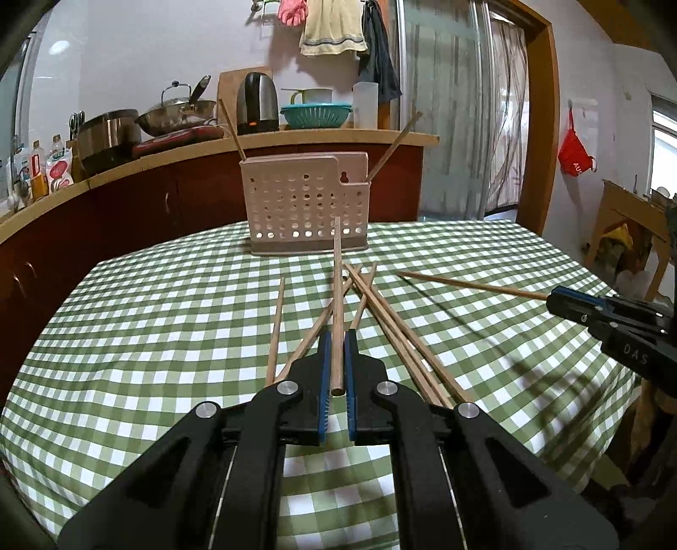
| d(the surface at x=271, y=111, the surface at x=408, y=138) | 45.5 cm |
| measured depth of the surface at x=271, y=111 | 72.4 cm |
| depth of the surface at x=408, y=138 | 65.3 cm |
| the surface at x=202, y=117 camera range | 74.4 cm |
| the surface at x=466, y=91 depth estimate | 128.6 cm |
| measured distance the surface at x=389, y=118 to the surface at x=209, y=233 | 103.3 cm |
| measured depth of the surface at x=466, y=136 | 144.8 cm |
